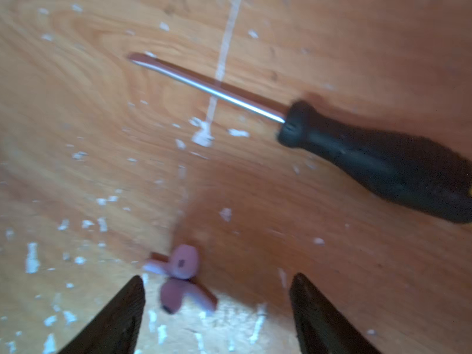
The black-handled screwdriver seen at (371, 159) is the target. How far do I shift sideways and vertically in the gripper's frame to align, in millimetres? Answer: 64 millimetres right and 55 millimetres up.
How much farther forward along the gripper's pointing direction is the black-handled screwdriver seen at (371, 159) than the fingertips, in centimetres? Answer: 1.2 centimetres.
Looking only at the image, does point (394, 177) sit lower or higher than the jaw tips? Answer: Higher.
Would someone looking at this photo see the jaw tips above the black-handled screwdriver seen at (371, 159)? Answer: No.
